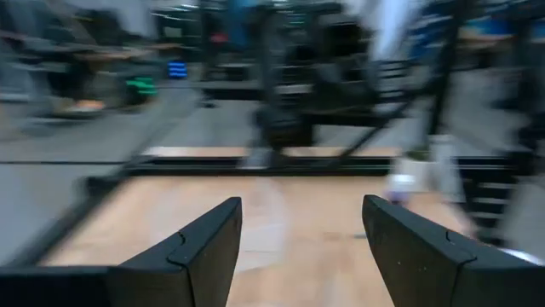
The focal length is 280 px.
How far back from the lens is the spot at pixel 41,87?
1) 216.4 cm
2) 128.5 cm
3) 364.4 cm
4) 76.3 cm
3
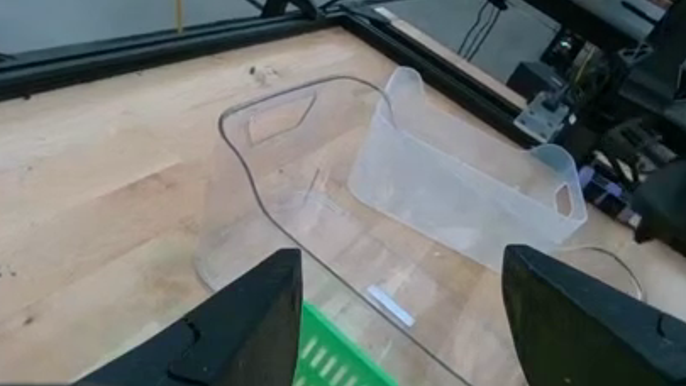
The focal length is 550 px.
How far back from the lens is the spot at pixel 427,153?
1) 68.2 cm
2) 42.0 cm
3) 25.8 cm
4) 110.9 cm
2
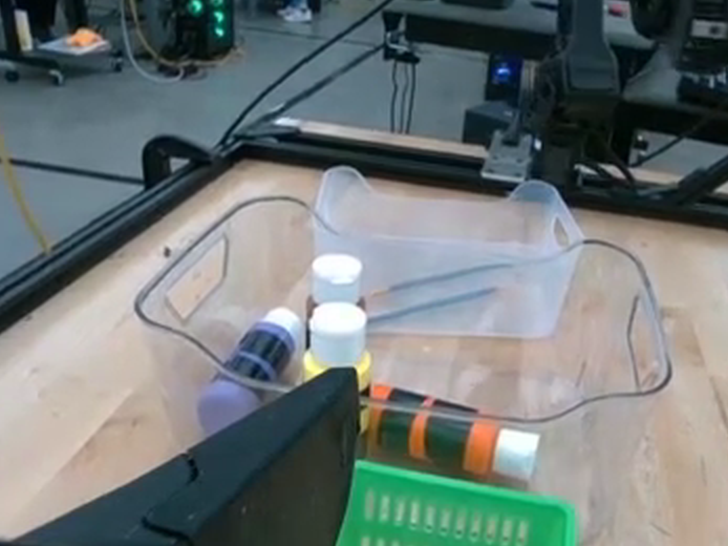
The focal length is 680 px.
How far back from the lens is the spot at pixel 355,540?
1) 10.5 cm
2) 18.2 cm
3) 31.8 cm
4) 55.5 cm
3
